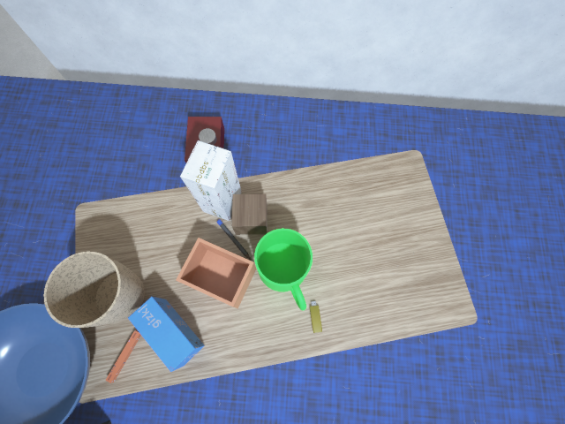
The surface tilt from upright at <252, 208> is 90°.
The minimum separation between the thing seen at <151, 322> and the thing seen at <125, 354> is 1.6 cm.
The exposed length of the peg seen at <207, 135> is 1.3 cm.
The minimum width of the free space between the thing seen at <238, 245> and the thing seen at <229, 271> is 0.6 cm.
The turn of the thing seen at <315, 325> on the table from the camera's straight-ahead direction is 10°.
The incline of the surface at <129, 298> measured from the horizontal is 86°.
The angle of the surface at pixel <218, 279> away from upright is 90°.
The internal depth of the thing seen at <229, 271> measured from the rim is 5.9 cm.
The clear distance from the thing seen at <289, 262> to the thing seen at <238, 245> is 0.7 cm.
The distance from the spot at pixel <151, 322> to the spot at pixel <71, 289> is 12.8 cm.
